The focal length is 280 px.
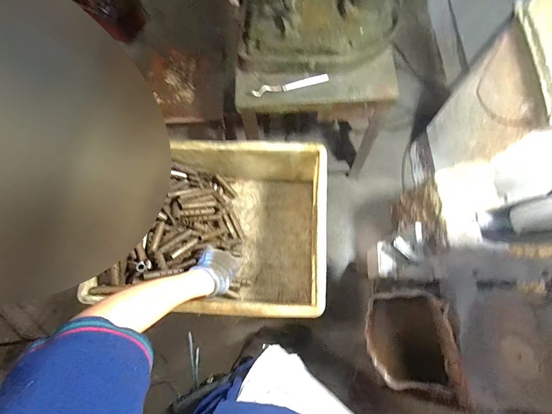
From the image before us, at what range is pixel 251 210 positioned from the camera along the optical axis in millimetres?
730

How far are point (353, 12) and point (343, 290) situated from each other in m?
1.067

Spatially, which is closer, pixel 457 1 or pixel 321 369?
pixel 321 369

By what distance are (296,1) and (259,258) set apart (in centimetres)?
80.0

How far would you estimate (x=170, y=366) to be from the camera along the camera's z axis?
1.185 meters

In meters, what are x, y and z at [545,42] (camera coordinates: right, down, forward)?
(0.642, -0.391, 0.677)

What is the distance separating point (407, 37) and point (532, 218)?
72.73 inches

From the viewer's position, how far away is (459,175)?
774 millimetres

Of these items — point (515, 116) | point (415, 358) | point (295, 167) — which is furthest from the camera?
point (415, 358)

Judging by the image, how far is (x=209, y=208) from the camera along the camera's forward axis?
676 mm

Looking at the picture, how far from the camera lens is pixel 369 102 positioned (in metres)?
0.880

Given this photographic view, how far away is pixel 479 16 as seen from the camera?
1.363m

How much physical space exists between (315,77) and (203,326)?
109.9cm

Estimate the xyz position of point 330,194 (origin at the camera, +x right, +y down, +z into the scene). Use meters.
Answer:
(0.280, -0.063, 1.458)

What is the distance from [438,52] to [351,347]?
5.191 feet

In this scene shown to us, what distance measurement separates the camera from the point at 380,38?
0.883 metres

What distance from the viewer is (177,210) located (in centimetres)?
64.8

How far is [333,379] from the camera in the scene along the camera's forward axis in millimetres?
1233

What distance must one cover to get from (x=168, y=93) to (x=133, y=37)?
1.301 m

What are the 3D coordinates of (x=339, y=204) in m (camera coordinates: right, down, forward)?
(0.319, -0.011, 1.432)

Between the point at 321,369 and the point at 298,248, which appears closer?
the point at 298,248

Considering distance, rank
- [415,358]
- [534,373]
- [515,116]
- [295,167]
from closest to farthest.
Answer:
1. [534,373]
2. [295,167]
3. [515,116]
4. [415,358]
